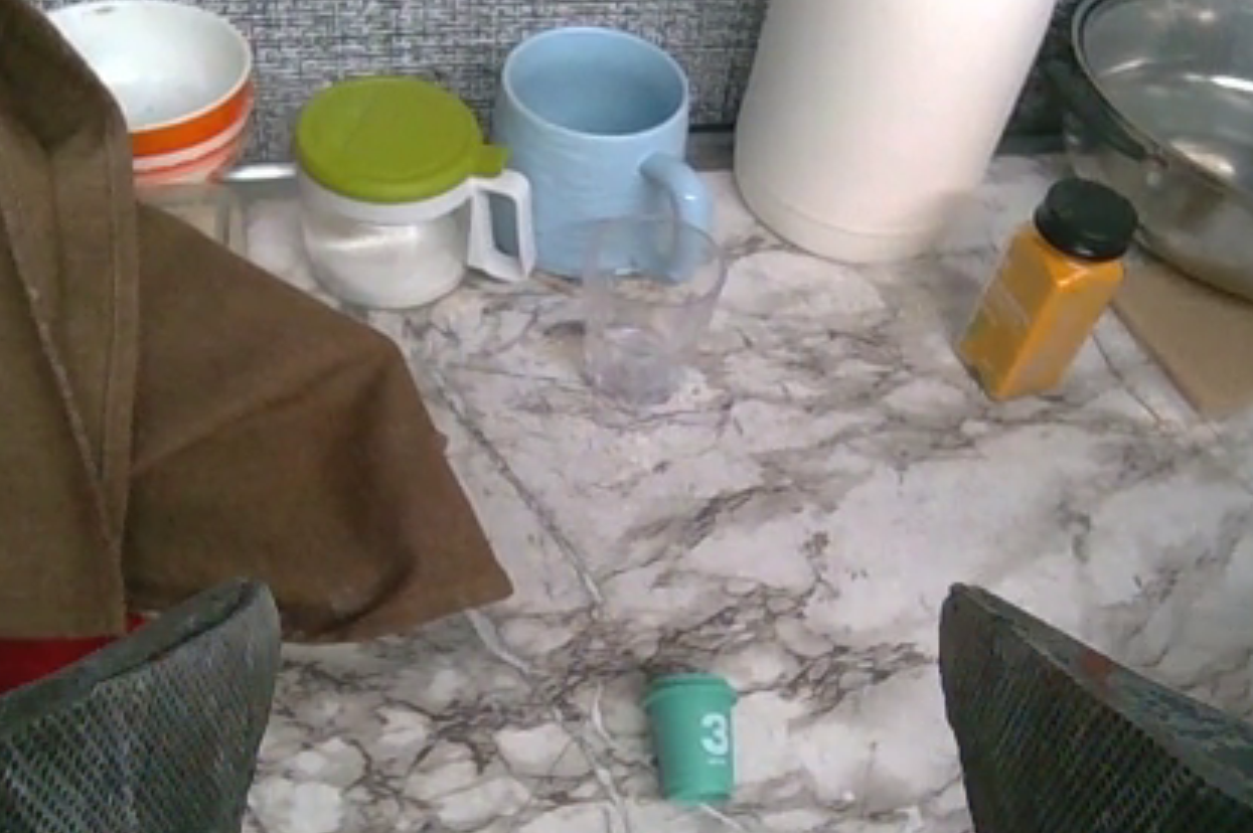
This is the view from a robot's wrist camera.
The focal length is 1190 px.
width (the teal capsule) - 0.029 meters
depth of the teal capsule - 0.427 meters
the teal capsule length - 0.046 meters
